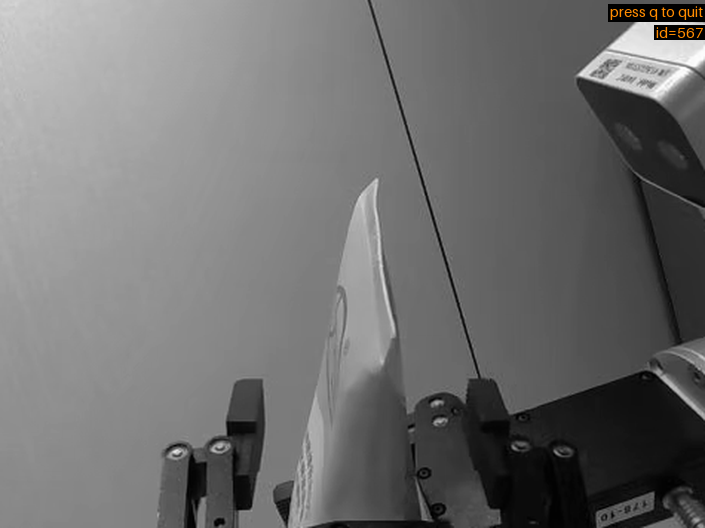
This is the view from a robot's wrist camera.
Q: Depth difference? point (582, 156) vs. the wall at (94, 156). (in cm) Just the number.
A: 37.3
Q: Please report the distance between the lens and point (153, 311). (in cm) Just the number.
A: 43.1
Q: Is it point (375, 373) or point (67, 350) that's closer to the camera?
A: point (375, 373)
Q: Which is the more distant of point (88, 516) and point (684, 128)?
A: point (88, 516)
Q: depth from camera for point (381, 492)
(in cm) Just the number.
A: 14.2
